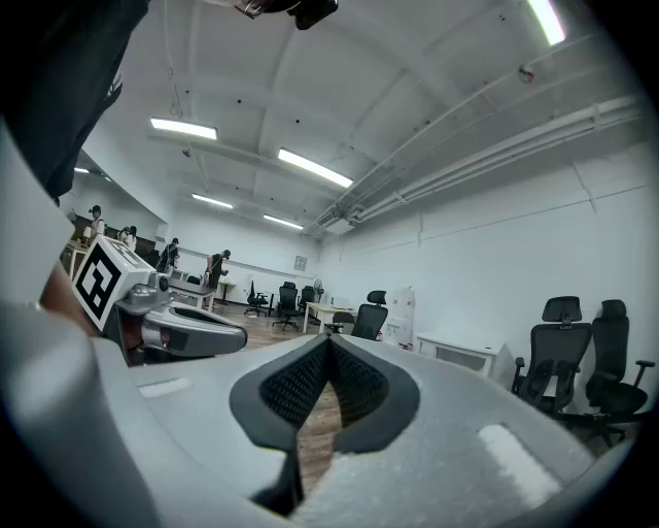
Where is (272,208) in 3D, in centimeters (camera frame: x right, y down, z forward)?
(-166.0, -147.3, 415.3)

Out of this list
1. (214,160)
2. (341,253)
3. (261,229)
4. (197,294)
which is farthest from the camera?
(261,229)

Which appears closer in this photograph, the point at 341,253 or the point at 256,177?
the point at 256,177

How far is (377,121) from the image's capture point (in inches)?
68.80

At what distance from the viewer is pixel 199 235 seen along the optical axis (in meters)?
4.120

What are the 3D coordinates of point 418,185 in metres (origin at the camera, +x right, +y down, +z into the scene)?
(1.219, -1.035, 1.836)

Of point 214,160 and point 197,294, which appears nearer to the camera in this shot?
point 197,294

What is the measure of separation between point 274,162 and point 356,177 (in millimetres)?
1680

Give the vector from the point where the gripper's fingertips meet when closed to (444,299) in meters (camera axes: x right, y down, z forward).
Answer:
(1.504, 0.465, 1.617)

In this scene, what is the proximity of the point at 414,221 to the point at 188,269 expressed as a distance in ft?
20.586

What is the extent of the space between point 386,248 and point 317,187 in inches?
75.72

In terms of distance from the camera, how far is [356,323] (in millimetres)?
1945

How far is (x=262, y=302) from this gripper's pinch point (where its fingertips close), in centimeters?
458.1

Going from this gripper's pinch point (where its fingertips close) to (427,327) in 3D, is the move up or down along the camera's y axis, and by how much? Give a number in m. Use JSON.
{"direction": "down", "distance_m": 0.880}

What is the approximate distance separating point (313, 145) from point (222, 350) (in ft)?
10.136

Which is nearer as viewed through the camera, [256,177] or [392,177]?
[392,177]

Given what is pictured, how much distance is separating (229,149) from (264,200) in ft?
6.213

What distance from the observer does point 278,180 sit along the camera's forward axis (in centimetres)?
328.8

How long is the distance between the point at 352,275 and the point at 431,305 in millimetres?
2070

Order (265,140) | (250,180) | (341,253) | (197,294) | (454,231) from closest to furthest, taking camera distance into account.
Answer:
(197,294) < (454,231) < (265,140) < (250,180) < (341,253)

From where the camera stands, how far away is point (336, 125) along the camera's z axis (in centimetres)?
192.4

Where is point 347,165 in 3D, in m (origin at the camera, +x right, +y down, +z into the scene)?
(0.335, -1.831, 2.704)

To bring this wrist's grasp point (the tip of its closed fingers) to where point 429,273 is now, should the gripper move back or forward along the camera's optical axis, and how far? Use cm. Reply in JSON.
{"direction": "forward", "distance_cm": 189.5}

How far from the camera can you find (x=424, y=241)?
218.4cm

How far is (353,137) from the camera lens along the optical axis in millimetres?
2090

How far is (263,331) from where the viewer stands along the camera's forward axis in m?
2.895

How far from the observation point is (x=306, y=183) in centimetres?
301.0
